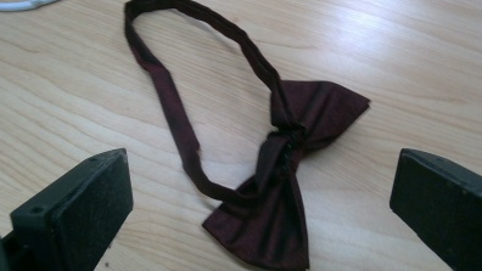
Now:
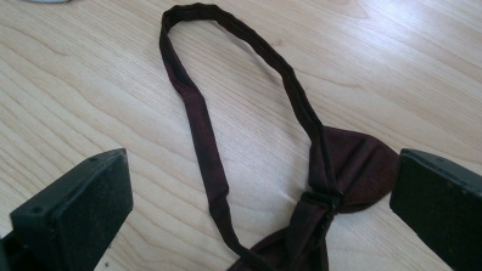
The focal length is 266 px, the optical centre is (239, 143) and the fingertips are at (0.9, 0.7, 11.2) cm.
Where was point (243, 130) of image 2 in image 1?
[209, 96]
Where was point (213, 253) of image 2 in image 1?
[191, 207]
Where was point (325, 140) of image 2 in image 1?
[282, 86]
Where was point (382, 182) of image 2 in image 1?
[342, 117]
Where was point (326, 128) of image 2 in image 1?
[285, 81]
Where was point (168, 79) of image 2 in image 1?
[135, 61]
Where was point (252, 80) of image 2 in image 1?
[214, 53]
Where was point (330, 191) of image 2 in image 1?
[290, 124]
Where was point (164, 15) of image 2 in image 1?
[126, 6]
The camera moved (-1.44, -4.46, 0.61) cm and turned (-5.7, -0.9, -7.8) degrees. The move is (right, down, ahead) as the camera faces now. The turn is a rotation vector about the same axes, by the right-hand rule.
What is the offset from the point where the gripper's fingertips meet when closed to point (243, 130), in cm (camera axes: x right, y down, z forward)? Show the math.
Match in image 1: (209, 96)
Lens distortion: small
With the camera's turn undone = (209, 96) rotated by (5.7, 0.9, 7.8) degrees = (221, 65)
Parallax in y = 65 - 130 = -65 px
Pixels from centre = 65 - 143 = -78 px
Depth = (focal length · move down - pixels from centre · move ahead) / parallax = (266 · (-4.46) - (-78) · 0.61) / (-65) = (-1186.36 - (-47.58)) / (-65) = -1138.78 / (-65) = 17.5 cm
Right of the camera = (x - centre x) · depth / focal length = (243 - 239) · 17.5 / 266 = 0.3 cm
Down from the camera = (y - centre y) · depth / focal length = (130 - 143) · 17.5 / 266 = -0.9 cm
Offset = (right, down, depth) - fingertips = (0.3, -0.9, 17.5) - (0.9, 0.7, 11.2) = (-0.6, -1.6, 6.3) cm
If I closed now, would that point be between the fingertips? no
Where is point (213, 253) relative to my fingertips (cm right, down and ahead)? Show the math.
Match in image 1: (191, 207)
Lens distortion: small
With the camera's turn undone = (191, 207) rotated by (5.7, 0.9, 7.8) degrees = (190, 173)
Parallax in y = 173 - 253 = -80 px
Pixels from centre = 173 - 143 = 30 px
Depth = (focal length · move down - pixels from centre · move ahead) / parallax = (266 · (-4.46) - 30 · 0.61) / (-80) = (-1186.36 - 18.3) / (-80) = -1204.66 / (-80) = 15.1 cm
Right of the camera = (x - centre x) · depth / focal length = (213 - 239) · 15.1 / 266 = -1.5 cm
Down from the camera = (y - centre y) · depth / focal length = (253 - 143) · 15.1 / 266 = 6.2 cm
Offset = (right, down, depth) - fingertips = (-1.5, 6.2, 15.1) - (0.9, 0.7, 11.2) = (-2.4, 5.5, 3.9) cm
If I closed now, would that point be between the fingertips? no
